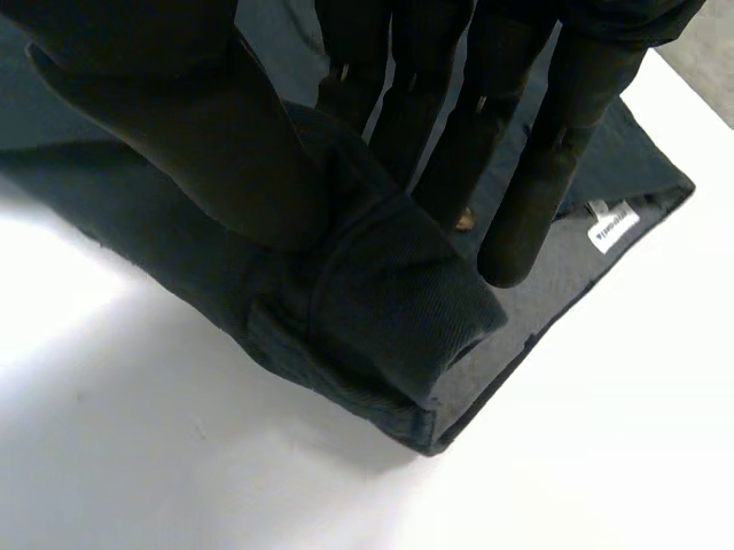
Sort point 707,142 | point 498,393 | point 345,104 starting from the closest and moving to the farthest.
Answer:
point 345,104 → point 498,393 → point 707,142

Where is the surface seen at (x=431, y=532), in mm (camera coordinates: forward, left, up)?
(155, -24, -90)

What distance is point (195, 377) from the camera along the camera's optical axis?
0.492 feet

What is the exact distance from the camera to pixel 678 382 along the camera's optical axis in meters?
0.246

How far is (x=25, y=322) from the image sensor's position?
5.52 inches

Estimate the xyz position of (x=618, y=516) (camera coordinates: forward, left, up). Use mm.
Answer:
(187, -107, -103)

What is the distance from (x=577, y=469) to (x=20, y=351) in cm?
21.2

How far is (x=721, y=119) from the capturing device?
0.561m

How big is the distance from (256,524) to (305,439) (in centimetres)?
2.9

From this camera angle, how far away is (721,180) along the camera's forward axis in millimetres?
440

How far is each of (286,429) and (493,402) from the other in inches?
3.48

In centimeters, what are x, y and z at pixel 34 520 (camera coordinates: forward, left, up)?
(12.5, 9.1, -7.0)

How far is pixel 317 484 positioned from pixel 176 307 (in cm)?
7.7

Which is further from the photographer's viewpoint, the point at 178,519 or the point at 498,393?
the point at 498,393

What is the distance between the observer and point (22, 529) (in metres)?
0.124

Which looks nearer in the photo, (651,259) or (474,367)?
(474,367)

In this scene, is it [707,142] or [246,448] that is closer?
[246,448]

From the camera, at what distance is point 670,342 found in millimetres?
262

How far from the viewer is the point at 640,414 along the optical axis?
0.221 m

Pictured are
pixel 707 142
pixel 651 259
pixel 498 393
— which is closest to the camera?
pixel 498 393

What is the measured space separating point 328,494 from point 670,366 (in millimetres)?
211

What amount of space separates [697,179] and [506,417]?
367 millimetres

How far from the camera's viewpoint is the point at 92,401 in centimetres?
13.9
